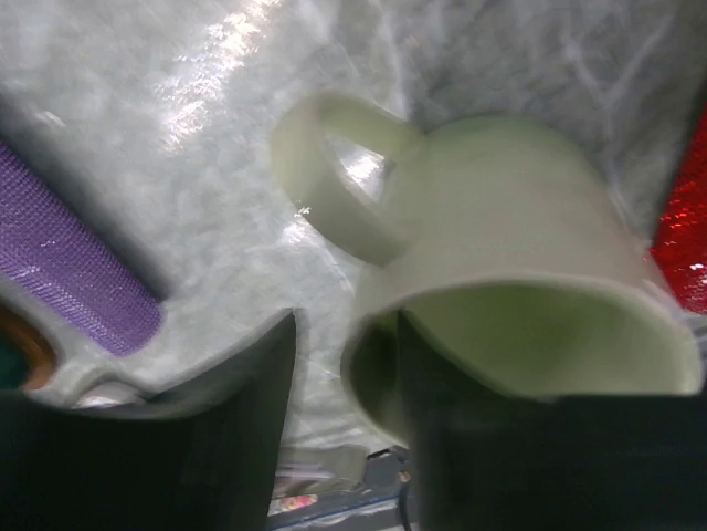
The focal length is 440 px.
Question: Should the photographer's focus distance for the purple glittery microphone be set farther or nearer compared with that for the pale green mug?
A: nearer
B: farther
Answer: B

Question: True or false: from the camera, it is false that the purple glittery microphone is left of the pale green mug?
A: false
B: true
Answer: A

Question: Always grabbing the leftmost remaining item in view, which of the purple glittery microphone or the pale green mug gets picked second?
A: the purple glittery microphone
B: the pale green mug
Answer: B

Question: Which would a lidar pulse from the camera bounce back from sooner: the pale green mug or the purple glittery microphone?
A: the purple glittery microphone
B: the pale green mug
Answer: B

